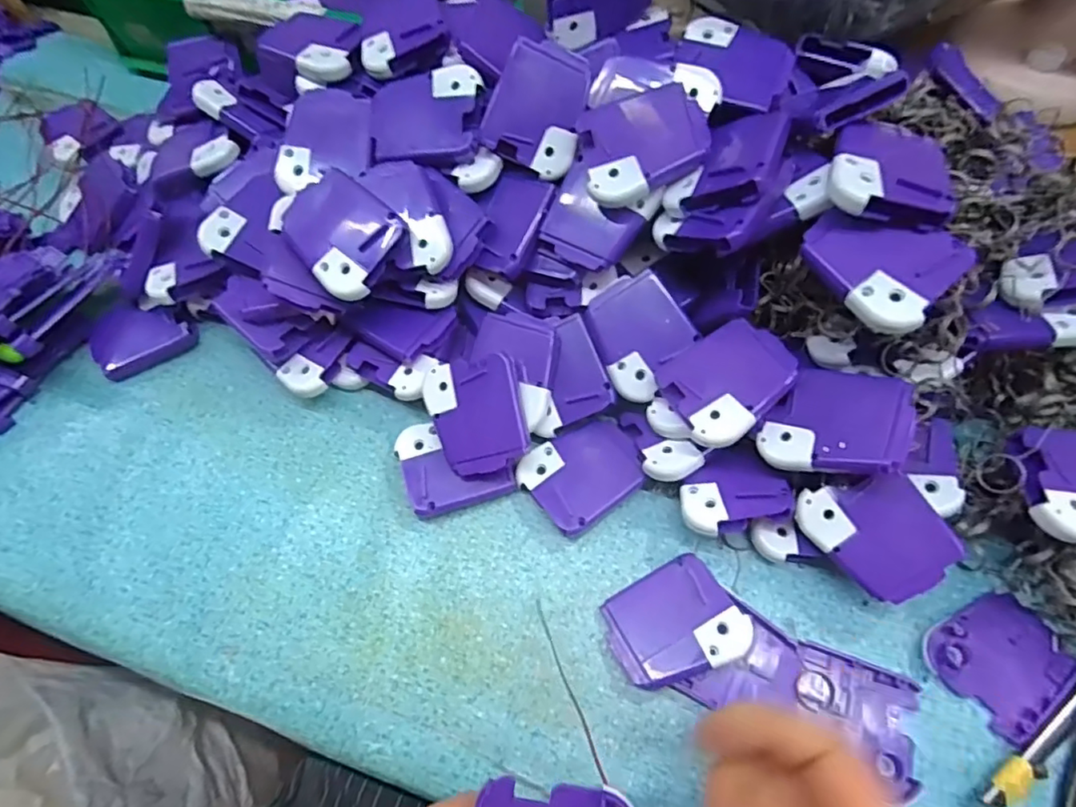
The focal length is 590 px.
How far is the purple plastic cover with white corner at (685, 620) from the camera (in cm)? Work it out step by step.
Endpoints: (620, 665), (732, 598)
Real size: about 6.4 cm
Size in the image = sqrt((732 - 620)^2 + (665 - 598)^2) = 131 px
Distance from the camera = focal length * real size / size in the image = 590 * 6.4 / 131 = 28.8 cm
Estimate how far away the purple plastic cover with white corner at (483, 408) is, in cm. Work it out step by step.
Endpoints: (464, 360), (489, 474)
Real size: about 6.3 cm
Size in the image = sqrt((489 - 464)^2 + (474 - 360)^2) = 117 px
Distance from the camera = focal length * real size / size in the image = 590 * 6.3 / 117 = 31.8 cm
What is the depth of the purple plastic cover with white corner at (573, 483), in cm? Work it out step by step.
Endpoints: (540, 506), (627, 434)
Real size: about 6.3 cm
Size in the image = sqrt((627 - 540)^2 + (506 - 434)^2) = 113 px
Distance from the camera = focal length * real size / size in the image = 590 * 6.3 / 113 = 32.9 cm
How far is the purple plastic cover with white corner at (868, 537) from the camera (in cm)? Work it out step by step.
Endpoints: (823, 487), (927, 591)
Real size: about 6.9 cm
Size in the image = sqrt((927 - 823)^2 + (591 - 487)^2) = 147 px
Distance from the camera = focal length * real size / size in the image = 590 * 6.9 / 147 = 27.7 cm
